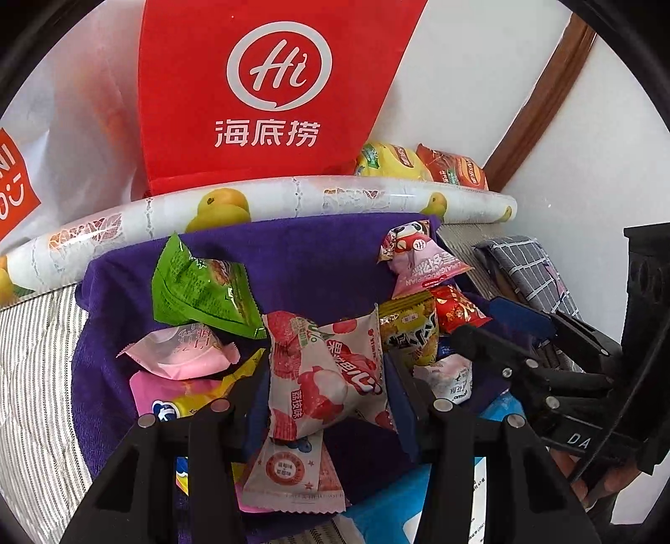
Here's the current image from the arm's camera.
Q: Ranking the spot at pixel x=274, y=471 and the spot at pixel x=278, y=254 by distance from the camera, which comes out farther?
A: The farther one is the spot at pixel x=278, y=254.
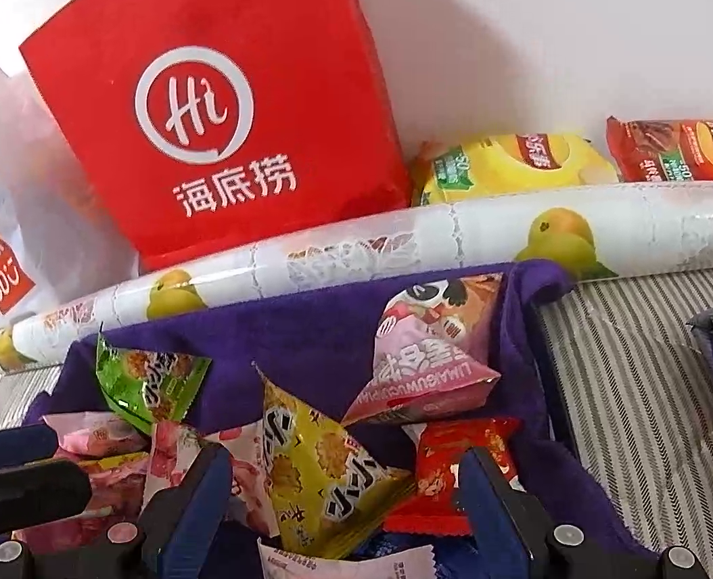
Q: Ranking the spot at pixel x=320, y=195 and the spot at pixel x=627, y=336 by distance from the camera, which comes out farther?
A: The farther one is the spot at pixel x=320, y=195.
